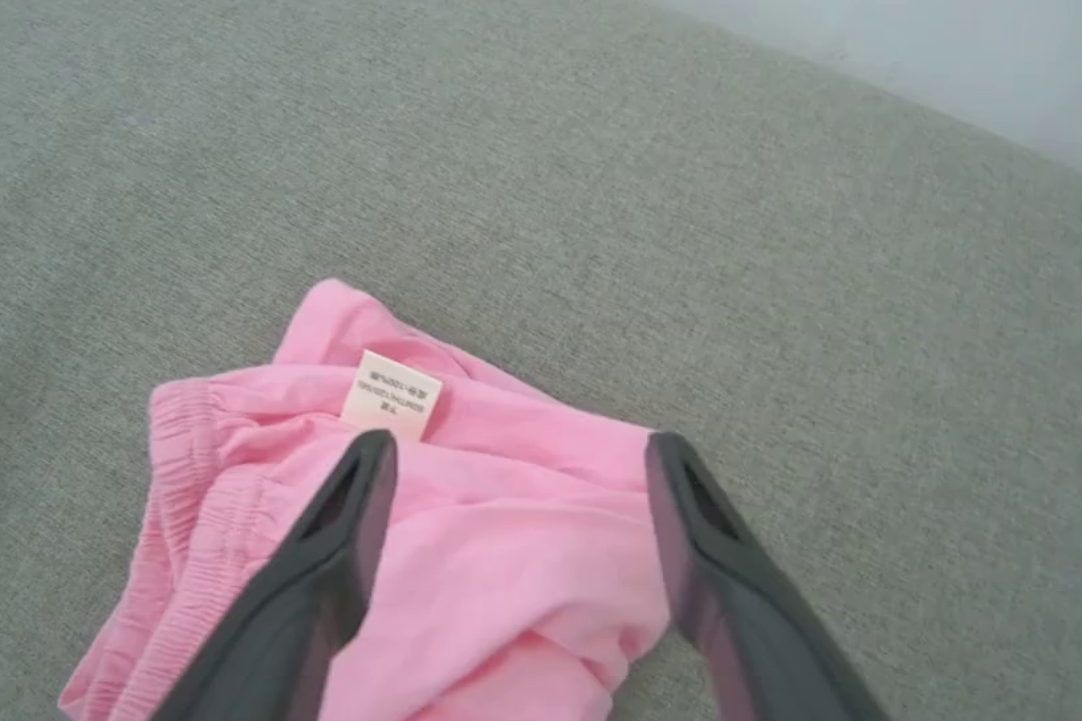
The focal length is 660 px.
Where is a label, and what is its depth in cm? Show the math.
Location: (391, 395)
Opposite edges: (351, 383), (433, 415)
Span in the image = √((433 − 351)² + (415 − 383)²) = 88 px
Real span ≈ 2.7 cm
Distance = focal length × real span / span in the image = 660 × 2.7 / 88 = 20.3 cm
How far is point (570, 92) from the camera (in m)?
0.314
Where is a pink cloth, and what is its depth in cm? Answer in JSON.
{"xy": [484, 581], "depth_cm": 17.2}
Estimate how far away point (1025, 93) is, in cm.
40.0
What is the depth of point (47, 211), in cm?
27.1
